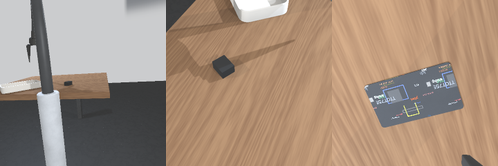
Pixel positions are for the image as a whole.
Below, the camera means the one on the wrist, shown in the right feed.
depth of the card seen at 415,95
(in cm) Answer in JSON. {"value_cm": 31.9}
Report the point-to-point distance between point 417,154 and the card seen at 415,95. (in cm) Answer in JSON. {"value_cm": 7.7}
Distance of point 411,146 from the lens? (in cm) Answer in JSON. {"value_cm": 35.3}
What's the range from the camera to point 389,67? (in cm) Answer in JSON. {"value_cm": 30.3}
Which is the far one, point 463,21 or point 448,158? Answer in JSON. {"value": "point 448,158"}
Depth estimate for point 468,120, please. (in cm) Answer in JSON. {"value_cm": 33.6}
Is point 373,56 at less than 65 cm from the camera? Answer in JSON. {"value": true}
